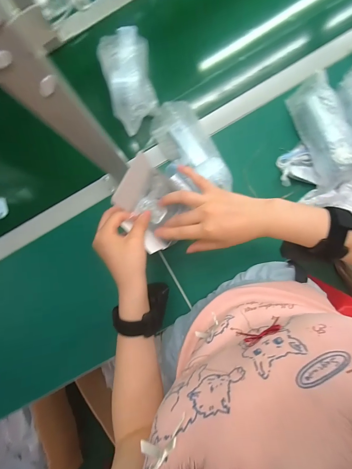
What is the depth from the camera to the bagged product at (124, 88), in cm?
50.1
